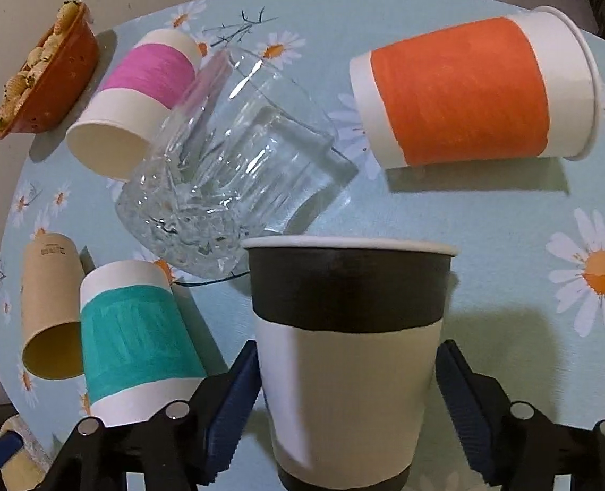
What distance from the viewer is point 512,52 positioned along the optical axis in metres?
0.081

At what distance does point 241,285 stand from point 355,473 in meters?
0.110

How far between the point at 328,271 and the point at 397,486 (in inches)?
3.29

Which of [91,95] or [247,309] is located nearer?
[247,309]

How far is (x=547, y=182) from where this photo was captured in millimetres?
126

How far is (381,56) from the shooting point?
0.355 ft

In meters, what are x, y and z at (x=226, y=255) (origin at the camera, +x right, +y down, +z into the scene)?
(-0.033, 0.004, 0.139)

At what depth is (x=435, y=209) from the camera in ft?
0.470

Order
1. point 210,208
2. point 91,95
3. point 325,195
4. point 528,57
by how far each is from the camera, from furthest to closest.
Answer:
point 91,95, point 325,195, point 210,208, point 528,57

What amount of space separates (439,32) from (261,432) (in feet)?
0.666

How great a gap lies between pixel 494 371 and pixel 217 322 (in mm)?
141

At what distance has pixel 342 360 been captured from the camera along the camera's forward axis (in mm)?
79

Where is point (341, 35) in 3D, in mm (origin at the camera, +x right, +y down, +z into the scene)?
(20, -139, 182)

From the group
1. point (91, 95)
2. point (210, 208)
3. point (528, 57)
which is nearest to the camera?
point (528, 57)

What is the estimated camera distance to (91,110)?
0.140m

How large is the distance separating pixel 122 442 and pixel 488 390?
0.339ft

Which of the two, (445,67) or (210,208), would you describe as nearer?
(445,67)

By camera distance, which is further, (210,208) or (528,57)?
(210,208)

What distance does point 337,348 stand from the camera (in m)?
0.079

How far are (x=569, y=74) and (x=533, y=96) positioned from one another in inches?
0.68

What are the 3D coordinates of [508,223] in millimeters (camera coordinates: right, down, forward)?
(95, -12, 130)

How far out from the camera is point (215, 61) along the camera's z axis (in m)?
0.120

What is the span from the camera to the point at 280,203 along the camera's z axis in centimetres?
16.0
